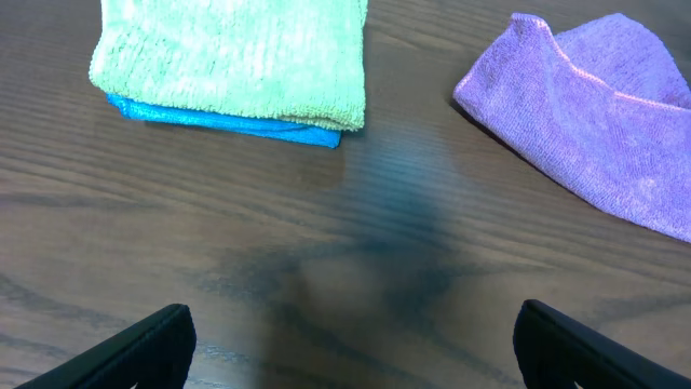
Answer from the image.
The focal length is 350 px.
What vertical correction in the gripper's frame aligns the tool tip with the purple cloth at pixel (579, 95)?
up: 26 mm
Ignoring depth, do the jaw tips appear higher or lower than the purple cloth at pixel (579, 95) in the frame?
lower
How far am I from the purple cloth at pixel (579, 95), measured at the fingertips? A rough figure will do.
approx. 254 mm
